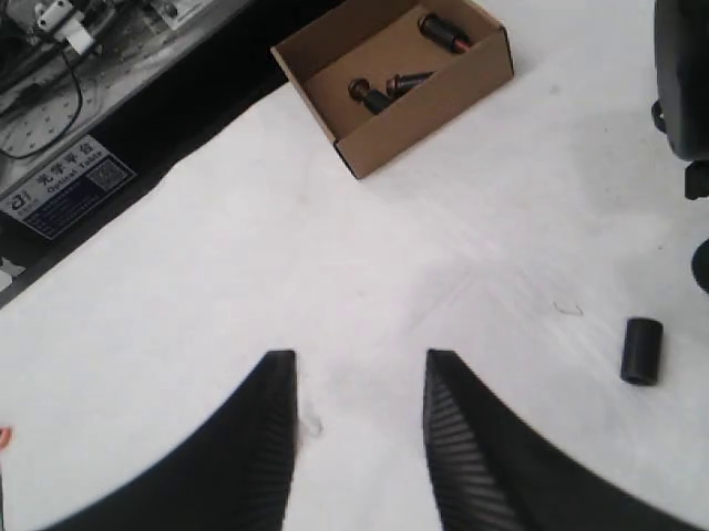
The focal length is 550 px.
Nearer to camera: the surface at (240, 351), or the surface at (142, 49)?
The nearer one is the surface at (240, 351).
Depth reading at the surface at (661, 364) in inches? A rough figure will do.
Its depth is about 12 inches.
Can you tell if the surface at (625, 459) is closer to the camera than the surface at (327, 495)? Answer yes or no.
Yes.
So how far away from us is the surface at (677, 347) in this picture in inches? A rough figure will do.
12 inches from the camera.
